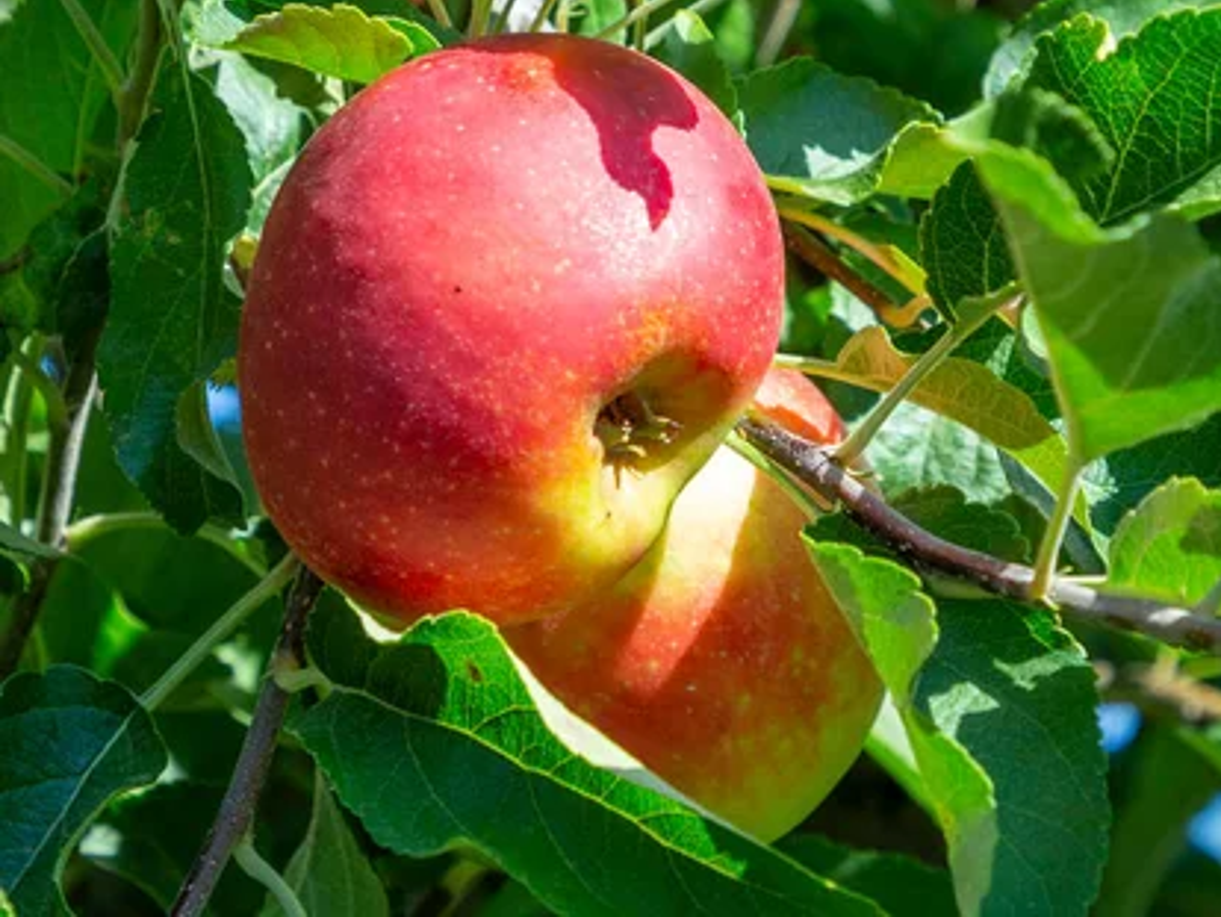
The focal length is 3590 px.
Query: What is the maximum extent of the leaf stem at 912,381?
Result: 1.3 inches
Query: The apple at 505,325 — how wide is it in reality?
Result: 2.9 inches
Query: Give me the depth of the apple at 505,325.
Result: 16.9 inches
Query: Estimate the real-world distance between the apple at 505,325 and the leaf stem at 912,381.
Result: 3.0 inches
